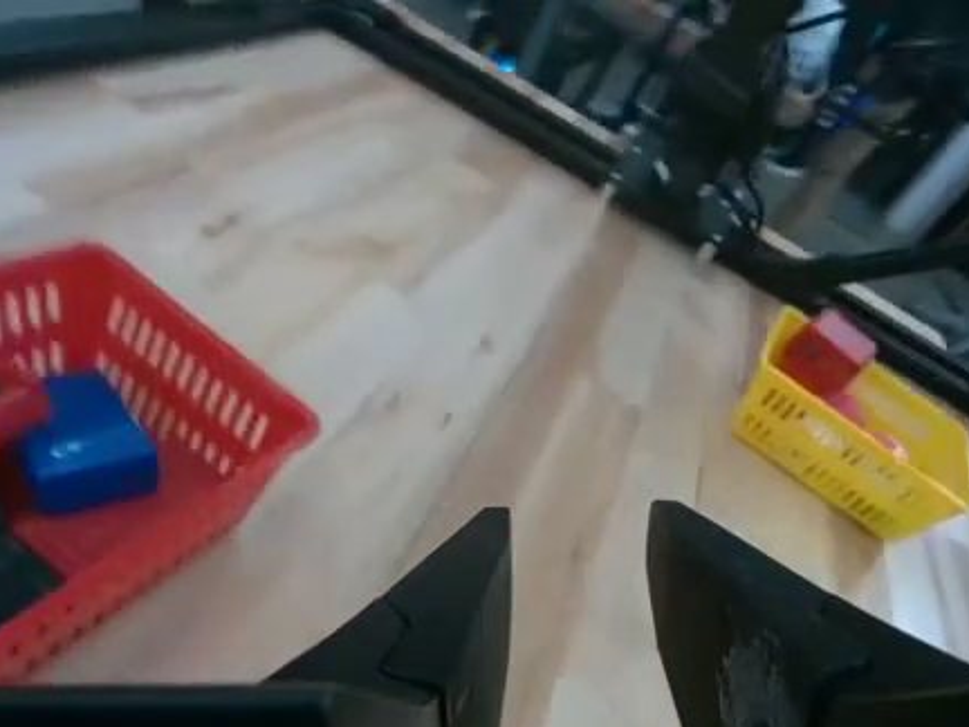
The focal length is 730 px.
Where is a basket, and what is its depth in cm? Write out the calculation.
Pixel: (898, 494)
Edge pixels: (758, 365), (963, 510)
Span in the image = sqrt((963 - 758)^2 + (510 - 365)^2) = 251 px
Actual span ≈ 14.4 cm
Distance from the camera = focal length * actual span / span in the image = 730 * 14.4 / 251 = 41.9 cm
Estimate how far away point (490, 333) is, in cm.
44.0
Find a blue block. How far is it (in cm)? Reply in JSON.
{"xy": [90, 456], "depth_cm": 22.5}
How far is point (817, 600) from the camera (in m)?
0.073
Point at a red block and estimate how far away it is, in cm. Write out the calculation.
Pixel: (826, 355)
Edge pixels: (801, 329), (852, 380)
Span in the image = sqrt((852 - 801)^2 + (380 - 329)^2) = 72 px
Actual span ≈ 4.5 cm
Distance from the camera = focal length * actual span / span in the image = 730 * 4.5 / 72 = 45.6 cm
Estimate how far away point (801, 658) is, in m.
0.062
